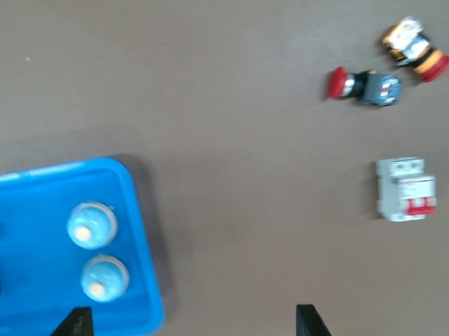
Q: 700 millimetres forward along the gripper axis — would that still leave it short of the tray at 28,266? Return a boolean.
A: False
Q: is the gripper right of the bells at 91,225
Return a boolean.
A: True
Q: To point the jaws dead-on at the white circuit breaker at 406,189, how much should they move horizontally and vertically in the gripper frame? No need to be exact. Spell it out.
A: Right two hundred thirty-five millimetres, then up twenty-nine millimetres
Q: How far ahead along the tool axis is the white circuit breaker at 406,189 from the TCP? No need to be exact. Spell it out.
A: Two hundred forty-one millimetres
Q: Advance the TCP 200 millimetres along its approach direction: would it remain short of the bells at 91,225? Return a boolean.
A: True
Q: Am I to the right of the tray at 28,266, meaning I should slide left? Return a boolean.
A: True
